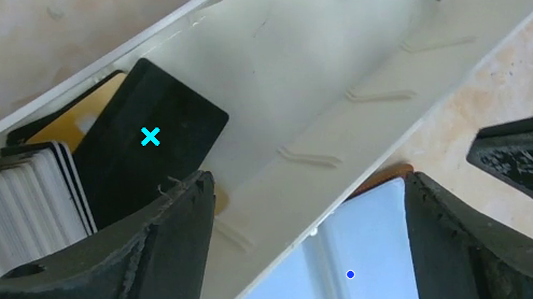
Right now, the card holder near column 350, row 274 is 15.6 cm from the gripper tips.
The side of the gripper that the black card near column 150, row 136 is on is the left.
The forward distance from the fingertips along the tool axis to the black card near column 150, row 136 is 5.9 cm.
